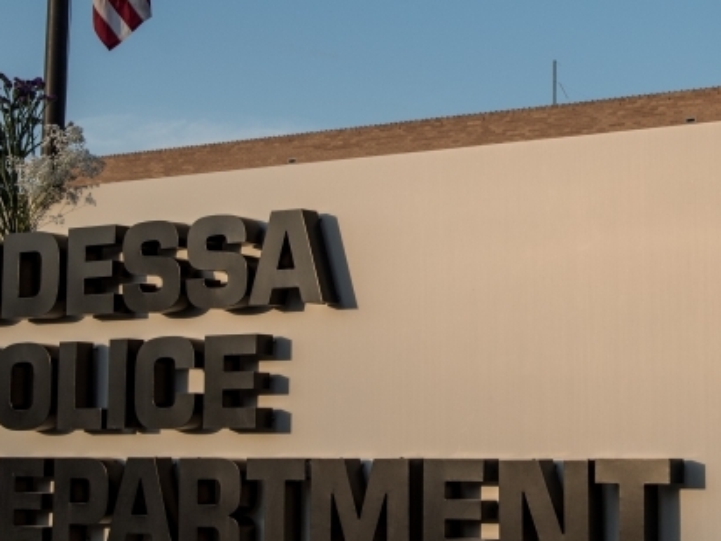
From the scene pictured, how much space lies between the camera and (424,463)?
24.5 ft

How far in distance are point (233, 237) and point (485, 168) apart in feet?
4.52

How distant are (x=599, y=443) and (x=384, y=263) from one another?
1415 mm

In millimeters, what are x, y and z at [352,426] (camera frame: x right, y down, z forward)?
(-36, 736, 7794)

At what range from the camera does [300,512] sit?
25.9 feet

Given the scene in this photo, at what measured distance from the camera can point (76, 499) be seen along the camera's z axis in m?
8.58

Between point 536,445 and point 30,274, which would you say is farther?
point 30,274

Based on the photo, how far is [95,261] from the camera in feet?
28.4

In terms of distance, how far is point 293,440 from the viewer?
26.2ft

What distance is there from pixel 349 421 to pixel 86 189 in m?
2.11

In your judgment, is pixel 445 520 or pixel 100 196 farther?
pixel 100 196

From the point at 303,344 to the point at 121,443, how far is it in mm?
1235

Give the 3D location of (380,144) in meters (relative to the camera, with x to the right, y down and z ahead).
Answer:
(0.57, -3.57, 46.63)

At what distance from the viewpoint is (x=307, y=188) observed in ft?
26.5

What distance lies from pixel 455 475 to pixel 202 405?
59.7 inches

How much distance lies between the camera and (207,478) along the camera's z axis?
8149 millimetres

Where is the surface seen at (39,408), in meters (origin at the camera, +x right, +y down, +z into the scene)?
(-1.69, 0.73, 8.74)

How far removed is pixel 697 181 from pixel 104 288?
3287mm

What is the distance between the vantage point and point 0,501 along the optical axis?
29.0 feet

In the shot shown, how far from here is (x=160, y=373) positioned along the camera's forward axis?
27.4 ft
